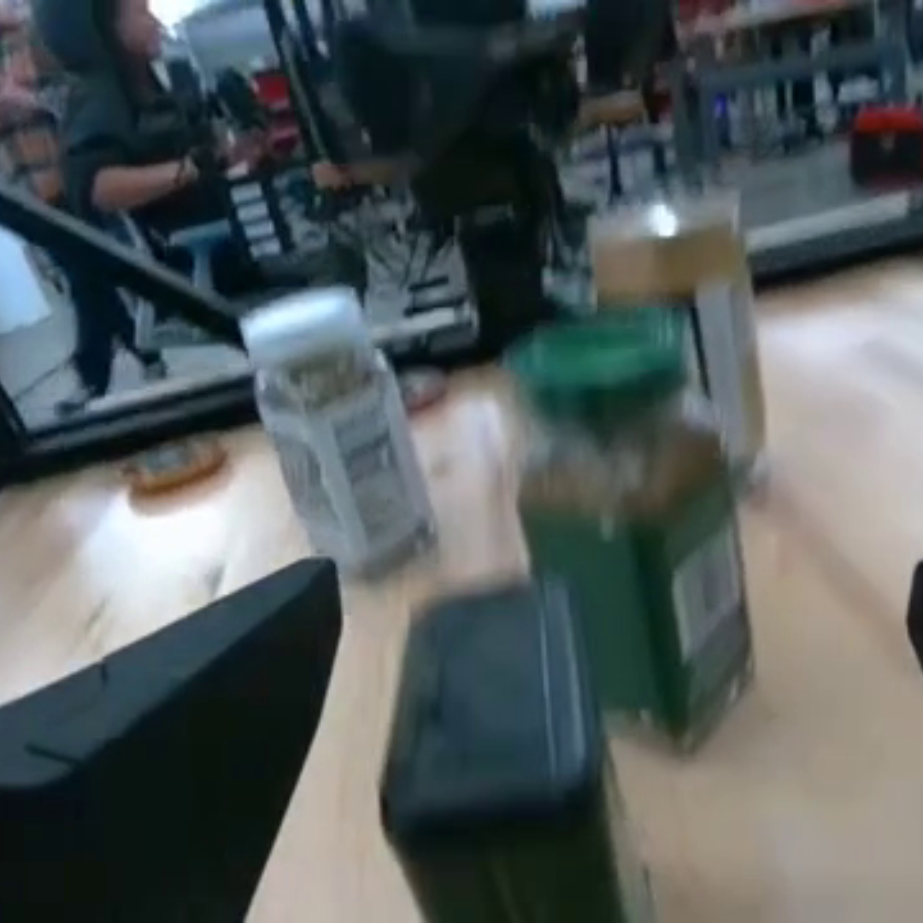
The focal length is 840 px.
Which side should I shove the green-lidded jar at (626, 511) from, right or left, so it slides out of the frame across the more distant side edge?
Answer: right
Suppose the photo is turned upside down. Does the green lid end up nearer the top than the green-lidded jar?
Answer: no
Dragging the green-lidded jar to the left in the image: away from the centre or toward the centre?
Answer: toward the centre
